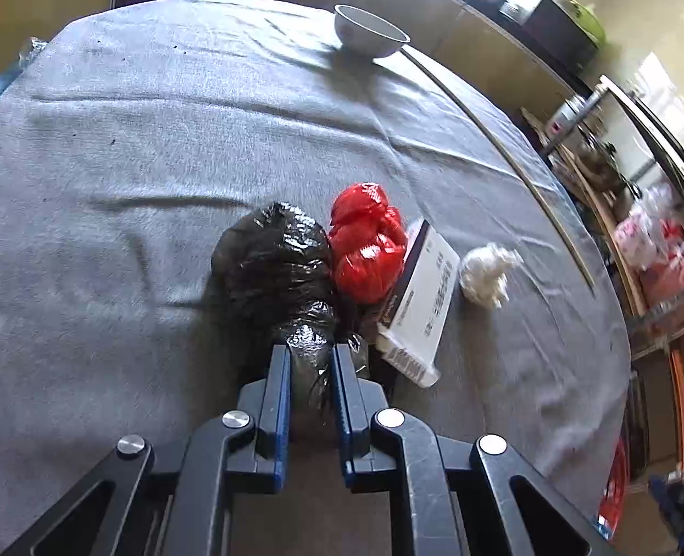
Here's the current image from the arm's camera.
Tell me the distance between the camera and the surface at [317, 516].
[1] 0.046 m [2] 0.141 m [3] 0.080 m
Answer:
[2]
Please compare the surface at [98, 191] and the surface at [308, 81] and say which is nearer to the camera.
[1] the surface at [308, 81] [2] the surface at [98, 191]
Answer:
[2]
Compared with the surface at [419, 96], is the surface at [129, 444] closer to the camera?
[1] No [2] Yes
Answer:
[2]
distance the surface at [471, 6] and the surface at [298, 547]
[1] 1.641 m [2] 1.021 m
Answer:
[1]
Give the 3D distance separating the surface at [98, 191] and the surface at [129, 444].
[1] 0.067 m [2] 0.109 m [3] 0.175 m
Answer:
[3]
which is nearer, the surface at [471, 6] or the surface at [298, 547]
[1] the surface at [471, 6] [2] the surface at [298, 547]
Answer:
[2]
